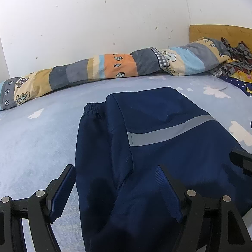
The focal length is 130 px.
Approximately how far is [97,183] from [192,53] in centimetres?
87.7

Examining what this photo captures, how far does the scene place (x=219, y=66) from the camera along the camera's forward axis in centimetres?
63.3

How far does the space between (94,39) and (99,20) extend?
0.681 ft

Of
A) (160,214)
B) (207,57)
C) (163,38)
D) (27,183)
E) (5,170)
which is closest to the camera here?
(160,214)

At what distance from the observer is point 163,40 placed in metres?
1.117

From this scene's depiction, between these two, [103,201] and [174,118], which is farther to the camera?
[174,118]

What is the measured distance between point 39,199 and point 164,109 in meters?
0.269

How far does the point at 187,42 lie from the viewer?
1.150 m

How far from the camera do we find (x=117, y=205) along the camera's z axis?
0.125m

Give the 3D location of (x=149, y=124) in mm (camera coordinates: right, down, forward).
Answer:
(42, -3, 236)

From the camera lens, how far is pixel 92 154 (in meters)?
0.186

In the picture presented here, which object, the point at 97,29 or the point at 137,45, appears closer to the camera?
the point at 97,29

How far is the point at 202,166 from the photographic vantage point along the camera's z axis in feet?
0.488

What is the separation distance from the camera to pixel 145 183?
143mm

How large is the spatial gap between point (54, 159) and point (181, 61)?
767 mm

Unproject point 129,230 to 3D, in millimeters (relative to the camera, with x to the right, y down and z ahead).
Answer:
(6, 101, 98)

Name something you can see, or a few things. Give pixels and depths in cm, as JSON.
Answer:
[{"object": "light blue cloud-print sheet", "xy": [16, 142], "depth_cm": 30.2}, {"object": "rolled patchwork quilt", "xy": [108, 67], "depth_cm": 65.2}, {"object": "navy blue jacket", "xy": [171, 151], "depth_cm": 18.0}, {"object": "elastic cuff", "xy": [94, 109], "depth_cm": 27.3}]

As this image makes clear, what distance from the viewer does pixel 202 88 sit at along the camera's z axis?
490 mm
